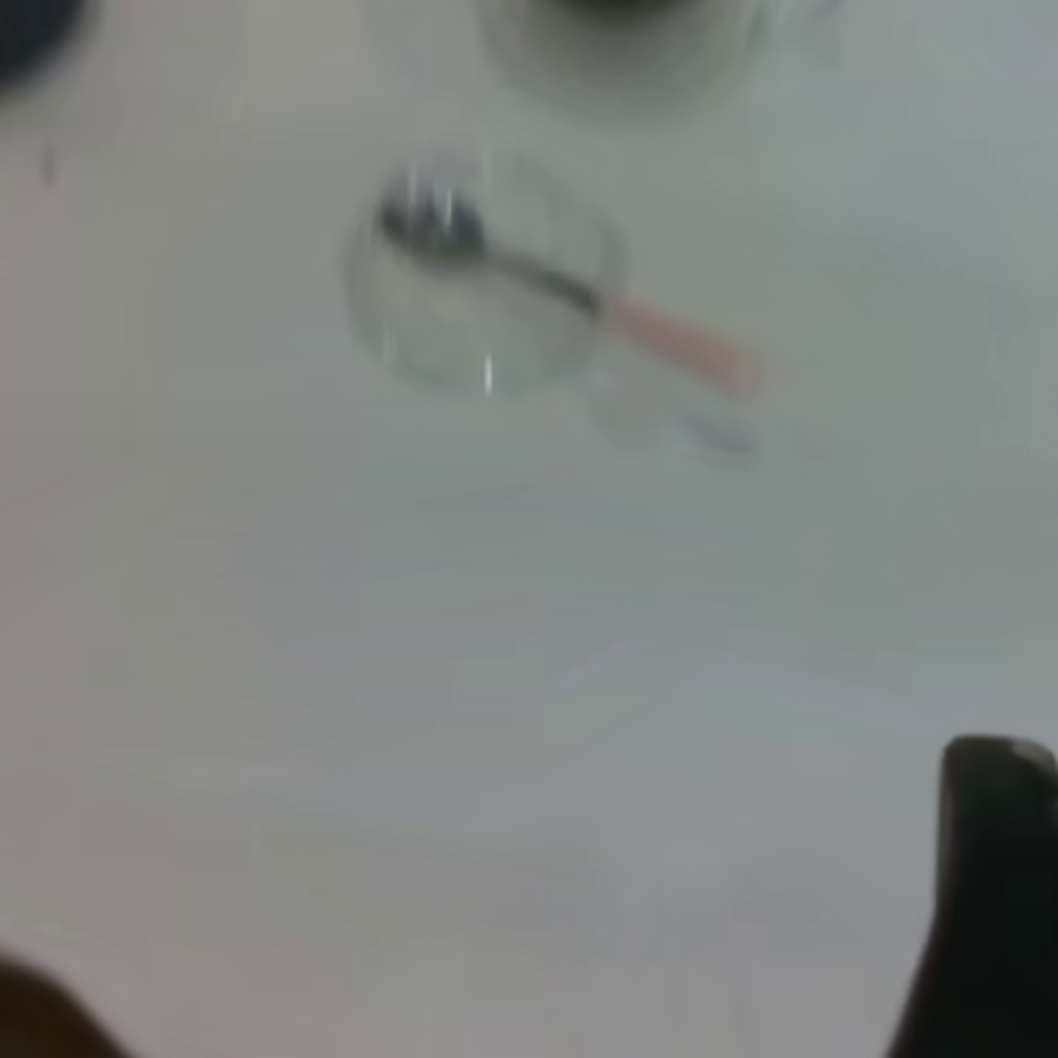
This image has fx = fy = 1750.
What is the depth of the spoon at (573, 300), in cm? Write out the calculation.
True size: about 13.5 cm
Edges: (388, 199), (746, 394)
Size in the image = sqrt((746 - 388)^2 + (394 - 199)^2) = 408 px
Distance = focal length * true size / size in the image = 1750 * 13.5 / 408 = 57.9 cm
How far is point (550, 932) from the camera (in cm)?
47.7
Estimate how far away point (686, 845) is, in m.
0.490
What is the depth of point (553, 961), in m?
0.474
